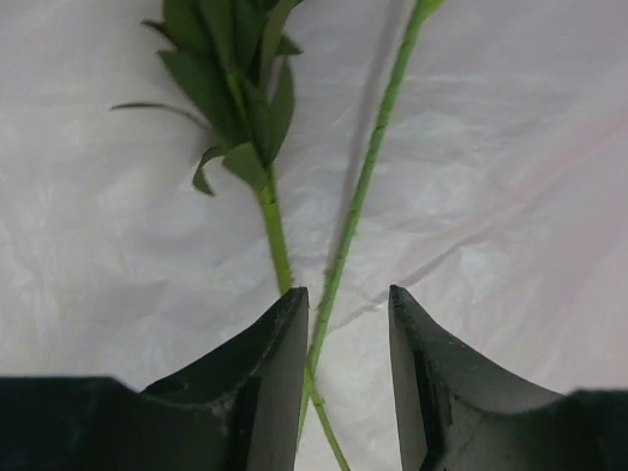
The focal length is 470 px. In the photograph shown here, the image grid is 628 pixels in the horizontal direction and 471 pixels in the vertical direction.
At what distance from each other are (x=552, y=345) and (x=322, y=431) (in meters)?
0.139

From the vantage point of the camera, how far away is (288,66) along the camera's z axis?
171 mm

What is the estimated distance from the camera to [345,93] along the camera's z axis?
0.182 meters

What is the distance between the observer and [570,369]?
0.267 m

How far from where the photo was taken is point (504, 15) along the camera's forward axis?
0.575ft

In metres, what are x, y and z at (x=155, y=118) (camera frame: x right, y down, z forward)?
(-0.058, -0.043, 0.177)

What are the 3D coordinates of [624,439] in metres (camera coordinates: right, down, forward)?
(0.021, 0.014, 0.030)

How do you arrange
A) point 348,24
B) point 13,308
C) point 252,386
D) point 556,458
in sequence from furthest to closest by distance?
point 13,308
point 348,24
point 252,386
point 556,458

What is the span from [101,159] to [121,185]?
12 mm

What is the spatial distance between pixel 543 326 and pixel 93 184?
0.231 m

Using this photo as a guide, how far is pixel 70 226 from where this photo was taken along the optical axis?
0.190 meters

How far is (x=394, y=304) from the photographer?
0.128 m

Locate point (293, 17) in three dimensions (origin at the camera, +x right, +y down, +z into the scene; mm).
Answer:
(-7, -78, 168)

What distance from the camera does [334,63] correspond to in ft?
0.579

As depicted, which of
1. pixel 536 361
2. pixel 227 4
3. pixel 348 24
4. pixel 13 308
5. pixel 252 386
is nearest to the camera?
pixel 252 386

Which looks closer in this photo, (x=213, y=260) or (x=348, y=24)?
(x=348, y=24)

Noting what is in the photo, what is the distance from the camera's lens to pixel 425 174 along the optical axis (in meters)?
0.200

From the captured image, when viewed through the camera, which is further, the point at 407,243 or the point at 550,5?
the point at 407,243

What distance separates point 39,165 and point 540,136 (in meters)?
0.203

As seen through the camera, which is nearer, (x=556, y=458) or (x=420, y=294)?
(x=556, y=458)

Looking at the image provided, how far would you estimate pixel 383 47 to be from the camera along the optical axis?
0.176 m

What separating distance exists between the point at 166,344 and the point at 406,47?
0.165 m

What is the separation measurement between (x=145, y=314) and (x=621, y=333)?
0.852 ft
